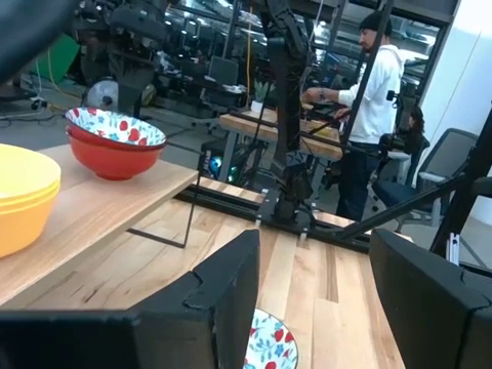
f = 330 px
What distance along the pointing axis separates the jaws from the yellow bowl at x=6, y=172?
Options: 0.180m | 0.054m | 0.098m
0.180m
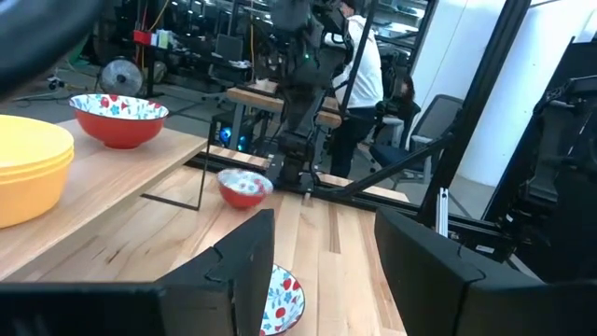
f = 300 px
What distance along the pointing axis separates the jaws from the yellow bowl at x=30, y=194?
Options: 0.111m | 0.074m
0.111m
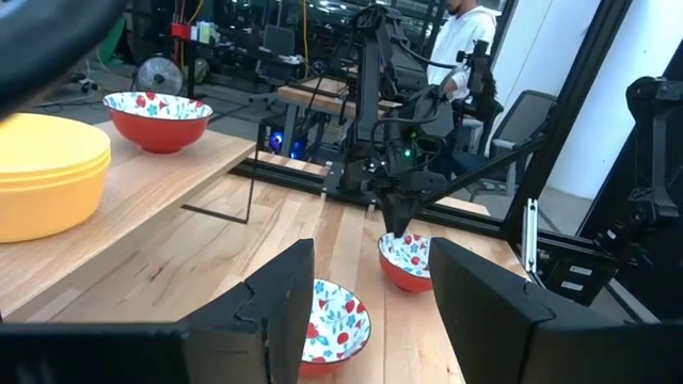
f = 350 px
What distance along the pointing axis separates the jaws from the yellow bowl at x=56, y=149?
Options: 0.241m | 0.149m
0.149m
